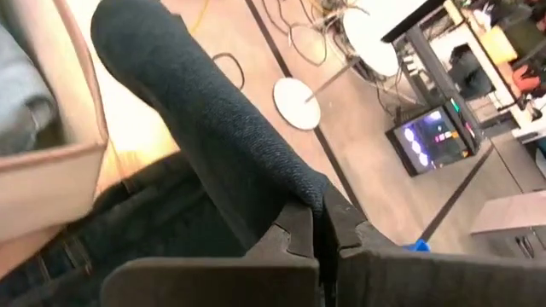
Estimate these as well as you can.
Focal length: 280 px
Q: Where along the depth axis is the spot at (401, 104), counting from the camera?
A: 276.6 cm, roughly.
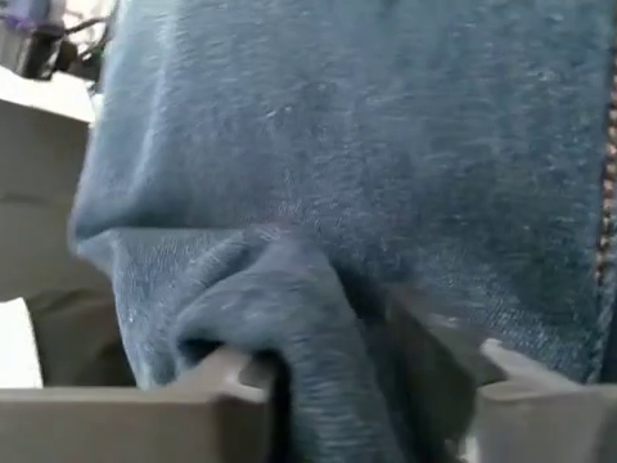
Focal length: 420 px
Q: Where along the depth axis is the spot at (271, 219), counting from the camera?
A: 12.1 cm, roughly.
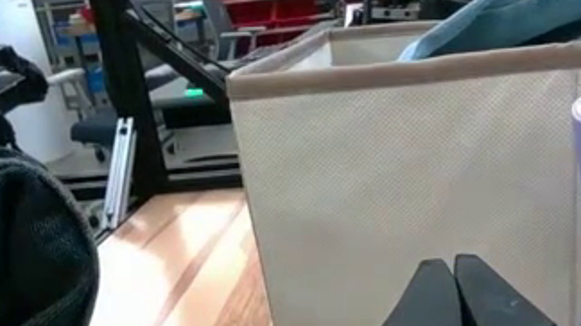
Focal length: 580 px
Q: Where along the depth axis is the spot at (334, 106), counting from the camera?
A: 23.7 cm, roughly.
